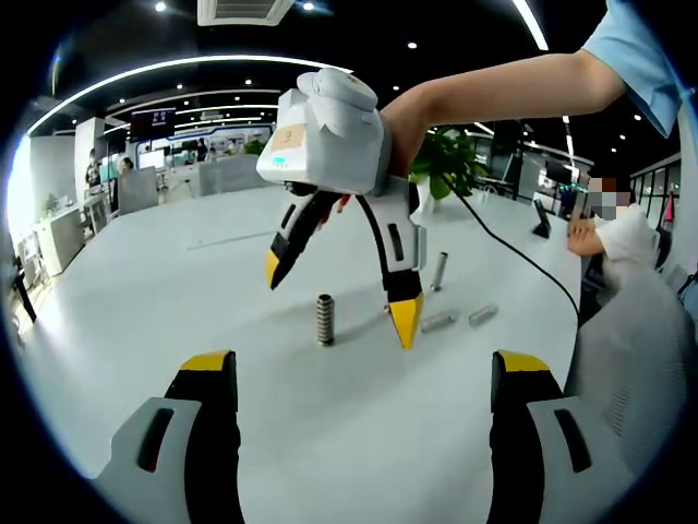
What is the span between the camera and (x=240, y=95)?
13.948 feet

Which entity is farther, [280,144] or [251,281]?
[251,281]

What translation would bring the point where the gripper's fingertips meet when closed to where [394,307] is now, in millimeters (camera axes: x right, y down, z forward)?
(24, -19, 55)

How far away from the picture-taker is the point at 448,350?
21.9 cm

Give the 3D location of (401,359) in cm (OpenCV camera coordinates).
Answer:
(4.3, 10.4, 21.0)

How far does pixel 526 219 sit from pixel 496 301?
0.864 meters

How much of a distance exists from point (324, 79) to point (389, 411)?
23.4cm

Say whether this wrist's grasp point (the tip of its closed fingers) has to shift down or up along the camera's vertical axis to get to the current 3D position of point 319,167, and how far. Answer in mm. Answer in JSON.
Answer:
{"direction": "up", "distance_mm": 103}

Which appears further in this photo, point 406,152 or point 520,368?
point 406,152

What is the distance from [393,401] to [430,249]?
34.9 cm

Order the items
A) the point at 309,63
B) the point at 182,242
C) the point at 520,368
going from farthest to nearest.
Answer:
the point at 309,63 > the point at 182,242 > the point at 520,368

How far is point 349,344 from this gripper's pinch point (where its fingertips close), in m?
0.117

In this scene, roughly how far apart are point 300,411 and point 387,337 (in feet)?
0.401

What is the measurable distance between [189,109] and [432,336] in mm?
6764

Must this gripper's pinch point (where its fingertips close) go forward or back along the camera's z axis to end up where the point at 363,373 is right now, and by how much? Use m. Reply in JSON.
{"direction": "forward", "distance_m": 0.077}

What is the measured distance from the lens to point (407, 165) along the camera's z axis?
169mm

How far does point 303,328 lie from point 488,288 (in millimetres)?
291

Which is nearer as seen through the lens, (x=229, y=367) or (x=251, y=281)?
(x=229, y=367)

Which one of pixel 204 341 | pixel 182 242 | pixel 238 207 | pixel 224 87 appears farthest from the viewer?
pixel 224 87

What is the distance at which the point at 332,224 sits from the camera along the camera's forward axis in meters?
0.570

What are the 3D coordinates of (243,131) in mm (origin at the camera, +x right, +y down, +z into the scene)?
(-2888, -3111, 4702)

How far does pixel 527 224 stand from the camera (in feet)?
2.661

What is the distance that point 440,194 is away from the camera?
0.657m

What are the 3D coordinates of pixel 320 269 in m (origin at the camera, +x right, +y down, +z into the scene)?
(-0.061, 0.022, 0.364)

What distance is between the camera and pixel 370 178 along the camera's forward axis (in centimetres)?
13.2

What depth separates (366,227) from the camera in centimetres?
56.6

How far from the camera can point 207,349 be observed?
190mm
